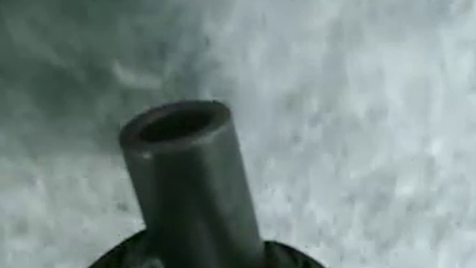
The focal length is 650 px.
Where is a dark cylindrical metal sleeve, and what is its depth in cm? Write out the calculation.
Pixel: (191, 199)
Opposite edges: (146, 229), (252, 202)
Span in the image = sqrt((252 - 146)**2 + (229 - 202)**2) = 109 px
True span ~ 1.9 cm
Distance from the camera = focal length * true span / span in the image = 650 * 1.9 / 109 = 11.3 cm
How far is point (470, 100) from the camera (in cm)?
14.4
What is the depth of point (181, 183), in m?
0.10
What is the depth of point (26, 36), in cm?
14.2
